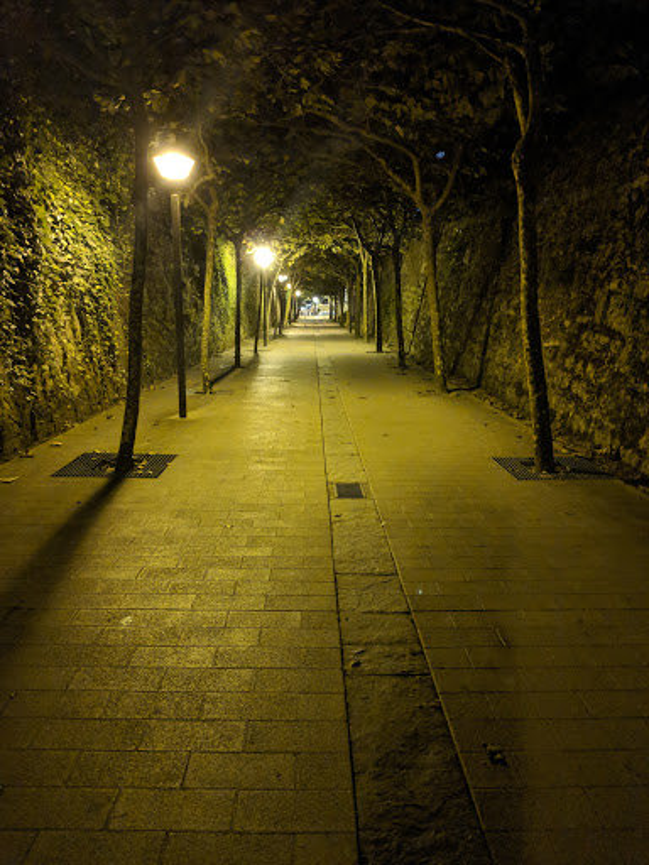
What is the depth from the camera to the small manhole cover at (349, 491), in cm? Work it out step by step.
Opposite edges: (335, 491), (362, 490)
True size across the view ≈ 28.4 cm
Size in the image = √((362 − 335)² + (491 − 490)²) = 27 px
Focal length ≈ 580 px
Distance = focal length × true size ÷ size in the image = 580 × 28.4 ÷ 27 = 610.1 cm
